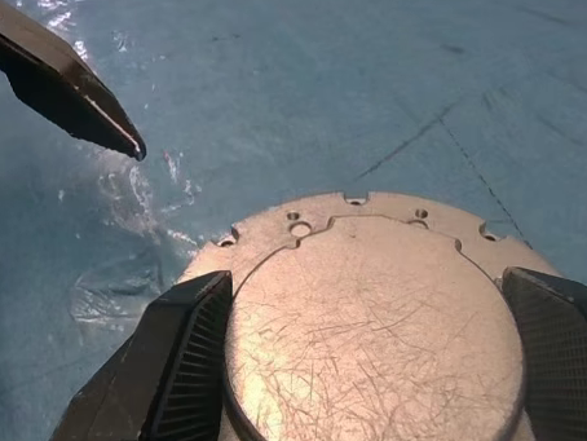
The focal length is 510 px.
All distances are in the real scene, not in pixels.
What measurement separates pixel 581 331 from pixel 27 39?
0.157 m

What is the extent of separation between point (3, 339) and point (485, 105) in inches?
8.06

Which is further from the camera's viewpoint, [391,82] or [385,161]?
[391,82]

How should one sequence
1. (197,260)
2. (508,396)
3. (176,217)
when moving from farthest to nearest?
(176,217) > (197,260) > (508,396)

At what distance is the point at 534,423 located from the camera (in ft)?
0.282

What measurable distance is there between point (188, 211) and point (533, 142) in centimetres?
14.1

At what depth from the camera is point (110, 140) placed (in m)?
0.151

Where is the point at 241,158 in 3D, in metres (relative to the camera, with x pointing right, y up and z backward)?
(-0.020, 0.024, -0.202)

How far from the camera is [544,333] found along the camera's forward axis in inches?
3.40

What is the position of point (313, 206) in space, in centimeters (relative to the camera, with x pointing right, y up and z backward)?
(0.5, 0.4, -12.9)

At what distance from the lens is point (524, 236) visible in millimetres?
172

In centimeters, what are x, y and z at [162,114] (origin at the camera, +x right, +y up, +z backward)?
(-5.6, 4.6, -22.3)

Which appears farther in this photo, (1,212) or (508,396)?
(1,212)

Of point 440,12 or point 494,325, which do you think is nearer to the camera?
point 494,325

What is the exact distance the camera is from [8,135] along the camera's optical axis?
0.215m

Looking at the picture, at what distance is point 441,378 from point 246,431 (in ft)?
0.112

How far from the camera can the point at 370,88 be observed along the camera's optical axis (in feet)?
0.771

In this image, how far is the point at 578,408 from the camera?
0.245 feet

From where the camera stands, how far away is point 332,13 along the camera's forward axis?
28.9cm

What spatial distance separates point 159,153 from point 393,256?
0.417 feet

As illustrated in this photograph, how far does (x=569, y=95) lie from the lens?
230mm

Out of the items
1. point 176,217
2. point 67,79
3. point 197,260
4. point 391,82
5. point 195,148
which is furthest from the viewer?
point 391,82

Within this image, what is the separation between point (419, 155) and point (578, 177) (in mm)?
61
